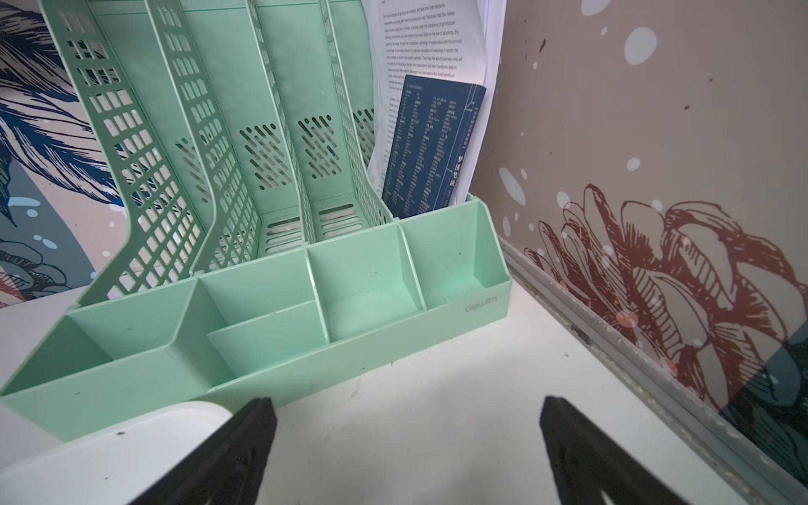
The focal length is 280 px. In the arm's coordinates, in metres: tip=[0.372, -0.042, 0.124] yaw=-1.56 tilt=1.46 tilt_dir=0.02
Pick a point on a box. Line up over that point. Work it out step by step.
Box: pixel (131, 441)
Where the gripper would land: below the picture
Offset right in the picture ≈ -0.203 m
Offset up in the picture ≈ 0.046 m
Picture right, in the arm's axes = (cos(yaw), sin(yaw)) = (cos(-1.56), sin(-1.56)) = (0.011, -1.000)
Picture up, in the arm's axes = (-sin(yaw), cos(yaw)) = (1.000, 0.011)
Move = offset right × picture right + offset up × picture up = -0.203 × (0.011, -1.000) + 0.046 × (1.000, 0.011) = (0.044, 0.204) m
Goal = tip + move = (0.372, -0.042) + (0.044, 0.204) = (0.416, 0.162) m
Length of the move = √(0.044² + 0.204²) = 0.209 m
Lined up already (within 0.02 m)? 0.209 ≥ 0.02, so no
